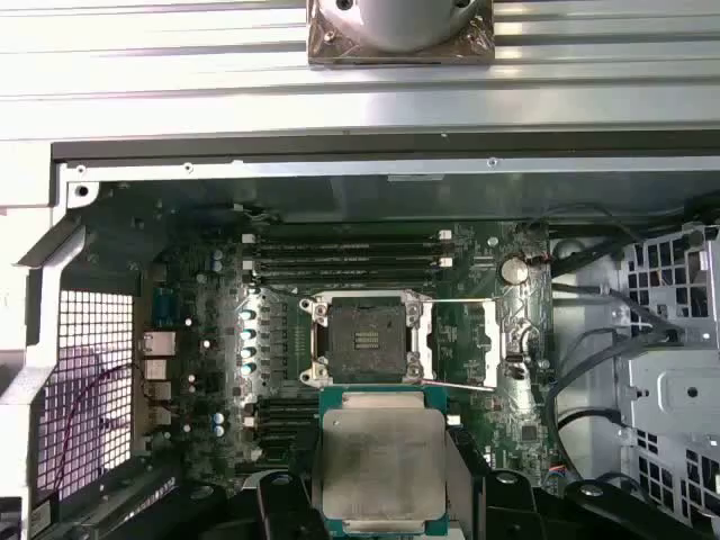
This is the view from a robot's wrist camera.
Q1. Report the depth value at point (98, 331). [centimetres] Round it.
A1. 27

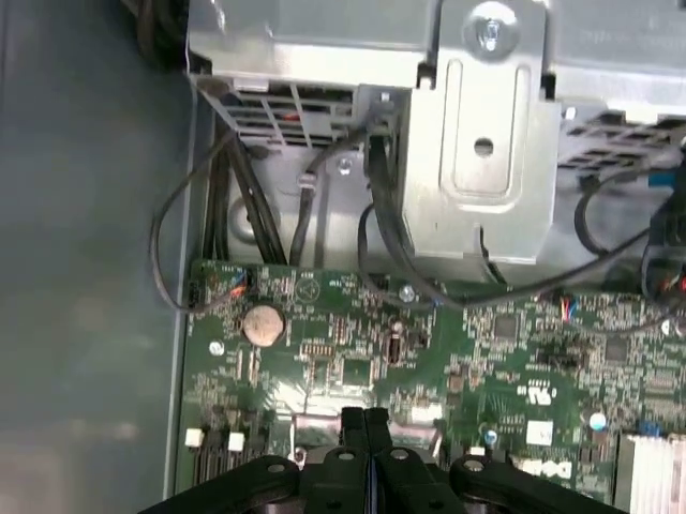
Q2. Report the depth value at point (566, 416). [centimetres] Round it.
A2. 22

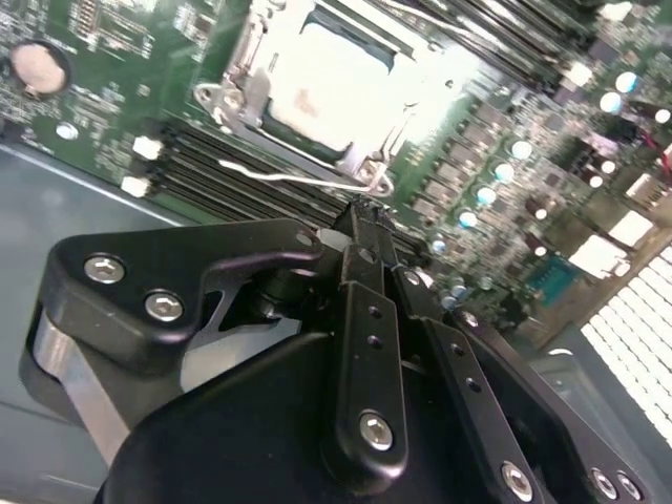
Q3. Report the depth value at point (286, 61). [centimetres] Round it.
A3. 17

